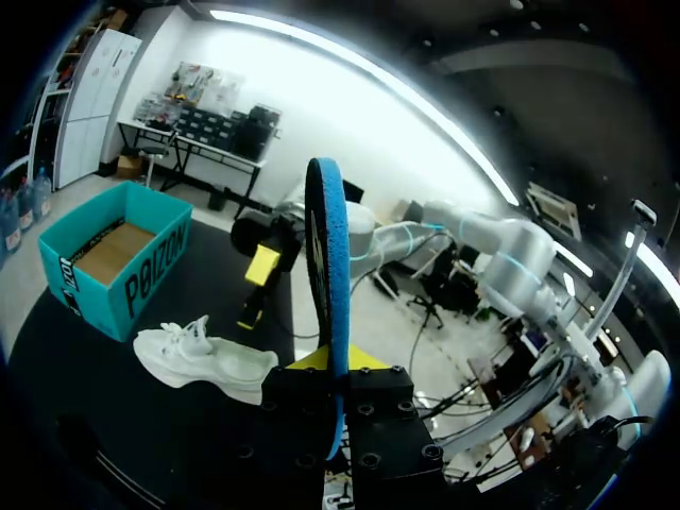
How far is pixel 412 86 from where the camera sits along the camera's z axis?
2060 mm

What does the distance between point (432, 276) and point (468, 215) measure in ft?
8.73

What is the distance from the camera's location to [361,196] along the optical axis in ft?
9.53

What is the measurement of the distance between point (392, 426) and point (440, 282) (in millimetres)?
3231

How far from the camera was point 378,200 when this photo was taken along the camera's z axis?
321.9 centimetres

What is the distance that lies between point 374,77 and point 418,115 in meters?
0.84

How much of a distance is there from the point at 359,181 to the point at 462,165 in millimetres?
1822

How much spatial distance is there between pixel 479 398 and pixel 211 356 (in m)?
2.87

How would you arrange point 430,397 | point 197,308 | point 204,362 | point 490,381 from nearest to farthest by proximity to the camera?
point 204,362 → point 197,308 → point 490,381 → point 430,397

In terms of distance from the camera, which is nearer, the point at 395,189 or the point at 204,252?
the point at 204,252

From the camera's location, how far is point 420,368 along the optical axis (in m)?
1.98

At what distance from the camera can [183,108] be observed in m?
1.69

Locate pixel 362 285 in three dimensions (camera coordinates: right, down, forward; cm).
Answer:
(28.4, 31.2, 285.7)

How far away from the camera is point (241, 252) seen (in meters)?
0.32

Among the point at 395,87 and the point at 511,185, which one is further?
the point at 511,185

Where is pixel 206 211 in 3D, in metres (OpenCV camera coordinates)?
(-1.624, -0.594, 2.329)

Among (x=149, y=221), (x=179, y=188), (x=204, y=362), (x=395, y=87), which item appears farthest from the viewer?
(x=179, y=188)

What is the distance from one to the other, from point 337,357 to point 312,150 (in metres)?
3.01

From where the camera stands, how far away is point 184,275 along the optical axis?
20.48 inches

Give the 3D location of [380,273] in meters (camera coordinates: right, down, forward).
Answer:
(0.568, 0.179, 3.135)

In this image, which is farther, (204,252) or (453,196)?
(453,196)

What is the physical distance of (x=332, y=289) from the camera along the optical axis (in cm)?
7.3

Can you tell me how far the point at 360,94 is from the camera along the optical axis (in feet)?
7.71
